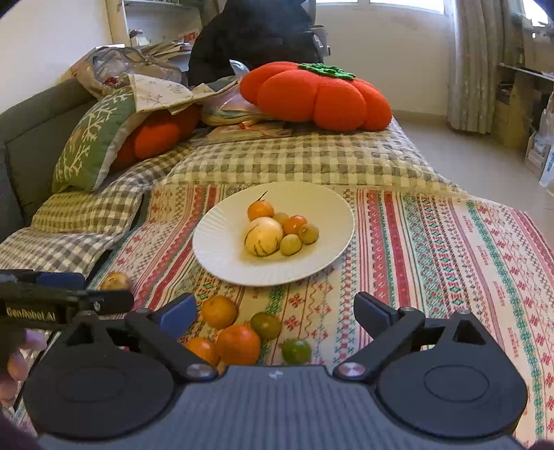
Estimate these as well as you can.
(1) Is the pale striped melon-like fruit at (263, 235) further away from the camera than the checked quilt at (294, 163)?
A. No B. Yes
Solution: A
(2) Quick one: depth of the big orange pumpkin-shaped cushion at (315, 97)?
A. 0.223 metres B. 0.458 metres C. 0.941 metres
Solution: B
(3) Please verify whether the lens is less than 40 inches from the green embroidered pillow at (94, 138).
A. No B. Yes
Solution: B
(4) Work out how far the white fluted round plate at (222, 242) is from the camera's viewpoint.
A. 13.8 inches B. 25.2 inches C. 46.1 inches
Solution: A
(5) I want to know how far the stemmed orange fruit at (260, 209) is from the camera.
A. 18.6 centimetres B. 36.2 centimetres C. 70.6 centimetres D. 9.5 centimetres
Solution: B
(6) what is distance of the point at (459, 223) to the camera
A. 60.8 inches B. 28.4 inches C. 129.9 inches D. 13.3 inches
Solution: D
